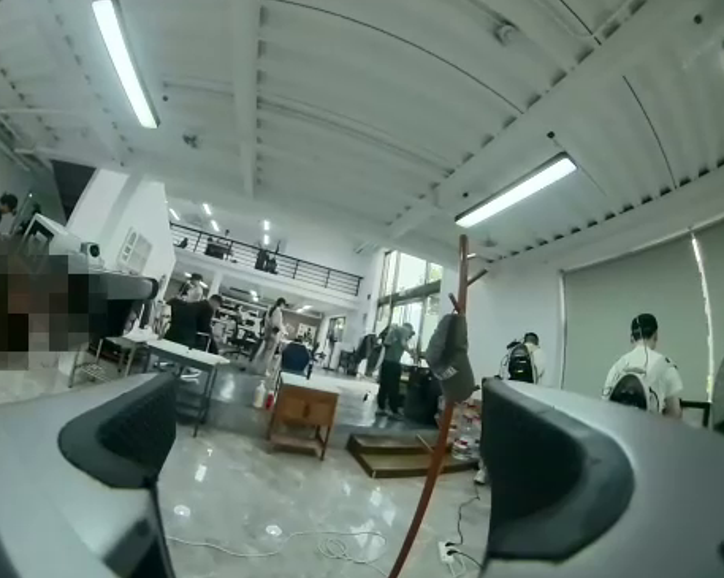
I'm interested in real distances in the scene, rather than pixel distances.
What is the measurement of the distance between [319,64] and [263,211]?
2002 millimetres

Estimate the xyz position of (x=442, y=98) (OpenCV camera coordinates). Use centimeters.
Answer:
(62.7, -131.0, 139.5)

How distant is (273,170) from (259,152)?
11.95 inches

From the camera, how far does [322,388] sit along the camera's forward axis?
2.437m

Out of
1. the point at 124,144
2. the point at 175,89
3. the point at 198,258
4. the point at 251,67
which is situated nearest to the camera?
the point at 251,67

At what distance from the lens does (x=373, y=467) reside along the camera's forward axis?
86.82 inches

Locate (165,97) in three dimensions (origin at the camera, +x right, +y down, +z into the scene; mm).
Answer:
(-1747, -1771, 1327)

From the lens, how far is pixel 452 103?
4.663 feet

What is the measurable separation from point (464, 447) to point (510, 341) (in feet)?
5.420

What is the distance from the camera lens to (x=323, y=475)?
78.51 inches

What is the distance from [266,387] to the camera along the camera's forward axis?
9.374 ft

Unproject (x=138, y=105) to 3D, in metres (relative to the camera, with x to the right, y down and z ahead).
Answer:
(-1.725, -1.461, 1.059)

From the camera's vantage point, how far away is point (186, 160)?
224.9cm

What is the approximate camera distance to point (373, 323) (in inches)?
244.65

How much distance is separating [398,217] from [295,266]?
3333 millimetres

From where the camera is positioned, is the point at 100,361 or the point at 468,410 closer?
the point at 100,361

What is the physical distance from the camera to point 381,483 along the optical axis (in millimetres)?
2074

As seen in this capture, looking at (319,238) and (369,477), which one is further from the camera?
(319,238)

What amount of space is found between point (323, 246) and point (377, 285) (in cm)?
169.9

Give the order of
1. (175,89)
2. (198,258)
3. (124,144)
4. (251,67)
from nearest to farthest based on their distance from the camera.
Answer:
(251,67), (175,89), (124,144), (198,258)

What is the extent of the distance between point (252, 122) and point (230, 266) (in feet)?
14.387

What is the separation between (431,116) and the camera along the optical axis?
5.123 feet

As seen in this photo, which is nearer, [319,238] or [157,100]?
[157,100]
